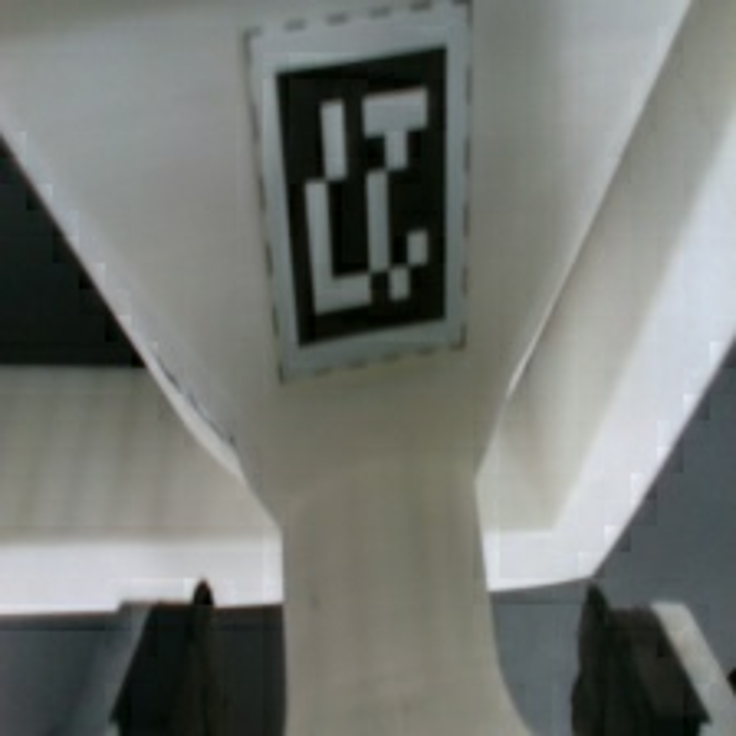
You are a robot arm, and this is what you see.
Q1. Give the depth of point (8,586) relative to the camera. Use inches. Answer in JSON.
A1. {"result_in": 4.9}

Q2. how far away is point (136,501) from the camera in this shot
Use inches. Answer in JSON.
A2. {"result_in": 4.9}

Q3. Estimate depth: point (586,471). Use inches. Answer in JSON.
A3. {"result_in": 4.8}

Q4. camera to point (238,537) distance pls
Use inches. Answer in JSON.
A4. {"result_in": 4.9}

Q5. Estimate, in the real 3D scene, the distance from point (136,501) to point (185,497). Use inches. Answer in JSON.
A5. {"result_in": 0.5}

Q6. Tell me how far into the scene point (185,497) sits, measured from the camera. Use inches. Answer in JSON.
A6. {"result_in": 5.0}

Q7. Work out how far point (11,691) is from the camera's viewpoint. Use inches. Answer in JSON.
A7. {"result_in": 9.1}

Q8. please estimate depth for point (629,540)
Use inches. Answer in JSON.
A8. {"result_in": 8.3}

